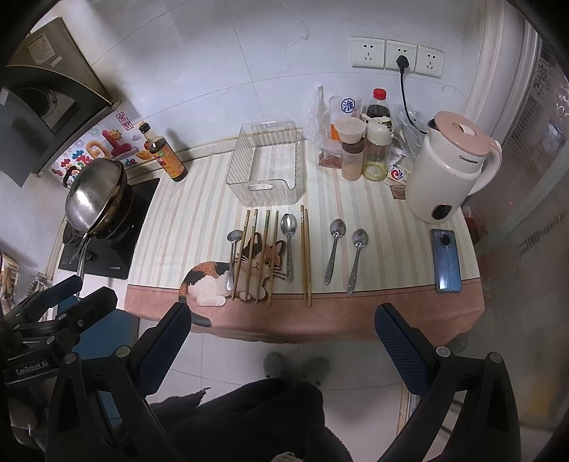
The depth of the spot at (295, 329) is 42.3cm.
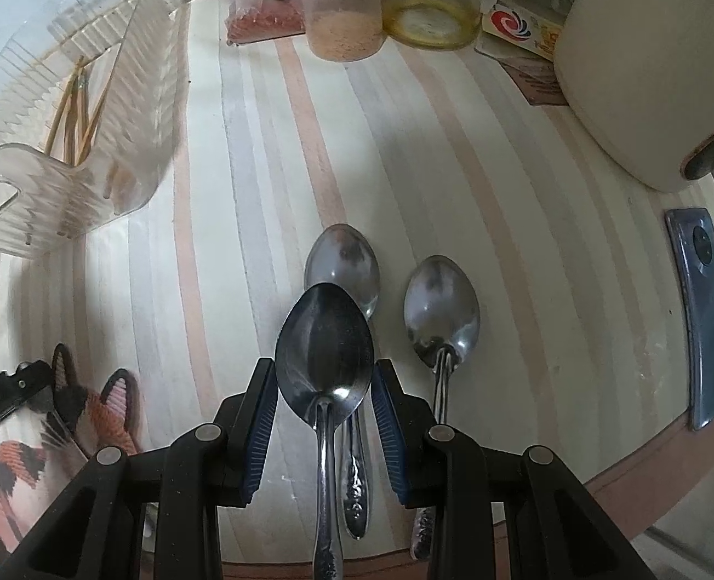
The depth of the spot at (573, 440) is 14.3cm.
